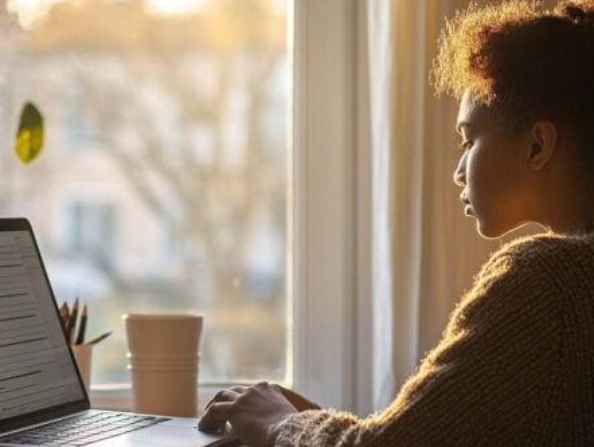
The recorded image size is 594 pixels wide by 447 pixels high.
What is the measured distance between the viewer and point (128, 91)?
2.13 meters

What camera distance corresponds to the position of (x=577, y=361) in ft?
3.23

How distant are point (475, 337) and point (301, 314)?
1.10m

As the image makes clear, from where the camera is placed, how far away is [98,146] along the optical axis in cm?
213

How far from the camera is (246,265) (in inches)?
83.7

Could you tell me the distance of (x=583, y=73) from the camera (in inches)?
44.4

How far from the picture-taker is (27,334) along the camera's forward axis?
1484mm

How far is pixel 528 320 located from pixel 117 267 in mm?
1260

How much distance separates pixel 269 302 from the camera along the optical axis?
213 cm

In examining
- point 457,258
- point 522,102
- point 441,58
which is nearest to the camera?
point 522,102

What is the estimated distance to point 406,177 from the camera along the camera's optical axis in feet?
6.15

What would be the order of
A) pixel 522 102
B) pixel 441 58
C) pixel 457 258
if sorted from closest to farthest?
pixel 522 102 → pixel 441 58 → pixel 457 258

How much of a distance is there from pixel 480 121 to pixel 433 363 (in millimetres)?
323

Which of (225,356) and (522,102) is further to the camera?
(225,356)

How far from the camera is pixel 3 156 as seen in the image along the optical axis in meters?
2.14

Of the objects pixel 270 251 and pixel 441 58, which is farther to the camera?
pixel 270 251

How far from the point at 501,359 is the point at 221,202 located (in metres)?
1.19

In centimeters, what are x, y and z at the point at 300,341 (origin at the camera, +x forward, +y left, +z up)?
(208, -1, -21)

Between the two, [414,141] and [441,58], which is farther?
[414,141]

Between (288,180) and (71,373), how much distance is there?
709 millimetres

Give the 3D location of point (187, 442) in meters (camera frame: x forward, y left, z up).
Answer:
(1.28, 0.12, -0.24)

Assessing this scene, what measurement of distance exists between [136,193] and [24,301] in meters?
0.65

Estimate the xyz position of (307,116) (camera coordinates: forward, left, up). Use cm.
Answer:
(209, -2, 19)
